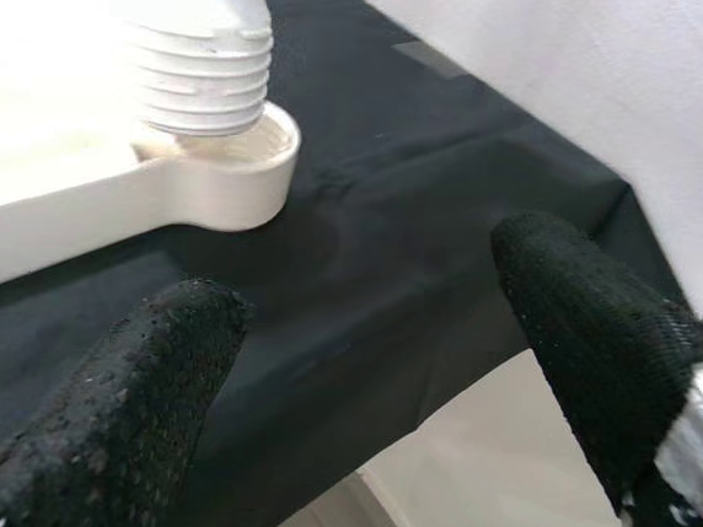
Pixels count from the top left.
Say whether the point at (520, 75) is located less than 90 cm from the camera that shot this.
Yes
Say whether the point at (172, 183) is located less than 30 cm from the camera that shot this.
Yes
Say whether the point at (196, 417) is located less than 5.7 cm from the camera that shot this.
No
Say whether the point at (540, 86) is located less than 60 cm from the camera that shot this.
Yes
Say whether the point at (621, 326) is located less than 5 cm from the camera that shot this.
No
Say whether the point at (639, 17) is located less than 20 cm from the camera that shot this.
No
